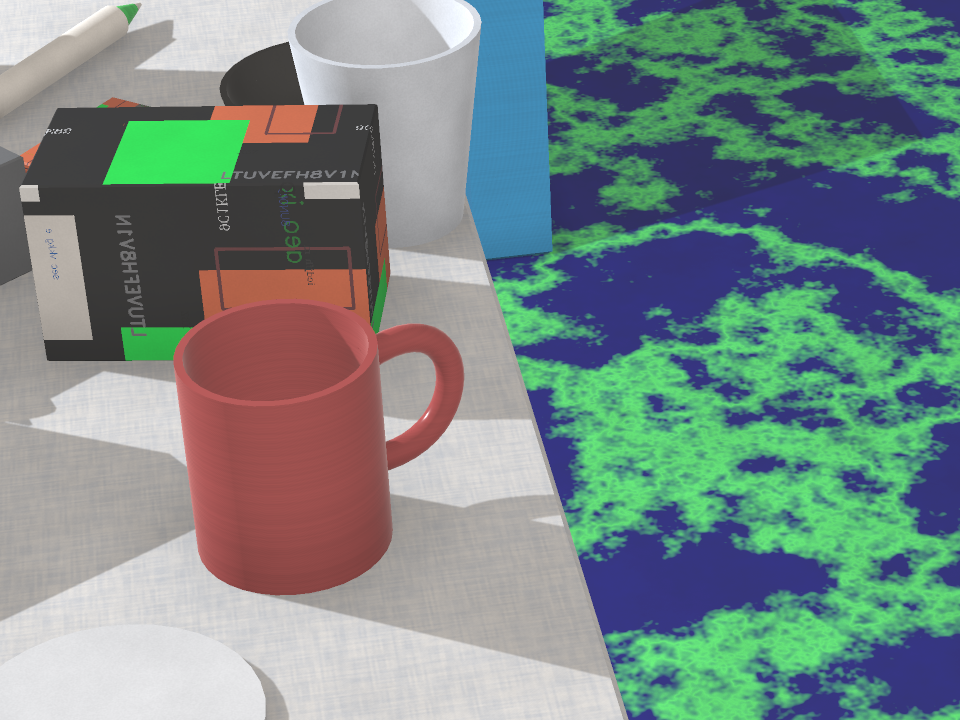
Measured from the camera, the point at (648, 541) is 209 cm away.
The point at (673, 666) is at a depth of 195 cm.
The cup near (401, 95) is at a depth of 100 cm.
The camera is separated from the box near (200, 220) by 95 cm.
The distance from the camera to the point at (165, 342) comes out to 98 cm.
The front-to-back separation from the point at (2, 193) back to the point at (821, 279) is 142 cm.
